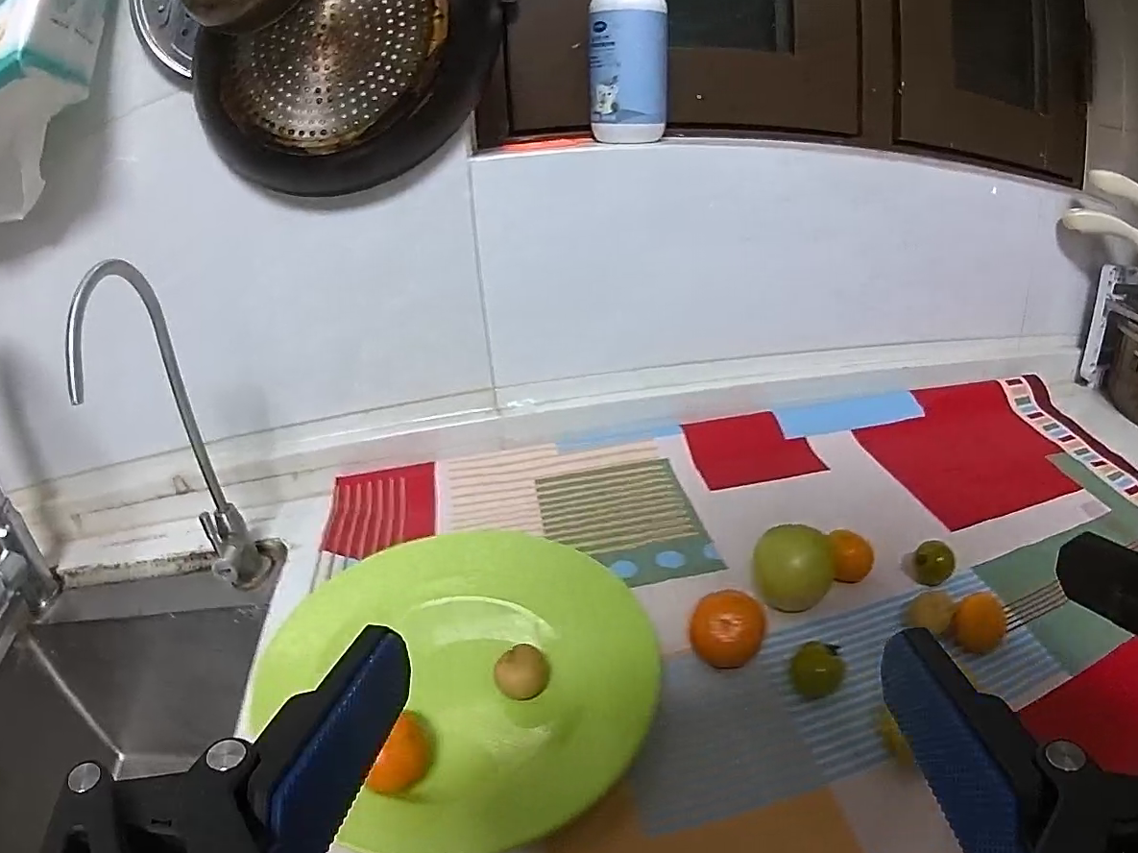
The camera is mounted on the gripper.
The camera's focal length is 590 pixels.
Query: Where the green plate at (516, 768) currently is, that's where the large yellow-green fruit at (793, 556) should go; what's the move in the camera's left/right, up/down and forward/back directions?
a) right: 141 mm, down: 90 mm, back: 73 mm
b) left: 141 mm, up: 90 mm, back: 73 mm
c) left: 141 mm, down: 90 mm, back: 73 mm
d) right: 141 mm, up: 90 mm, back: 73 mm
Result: c)
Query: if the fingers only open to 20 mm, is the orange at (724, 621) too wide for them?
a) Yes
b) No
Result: a)
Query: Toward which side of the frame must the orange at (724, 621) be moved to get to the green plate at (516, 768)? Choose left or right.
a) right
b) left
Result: b)
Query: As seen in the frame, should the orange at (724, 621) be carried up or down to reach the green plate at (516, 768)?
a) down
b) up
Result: a)
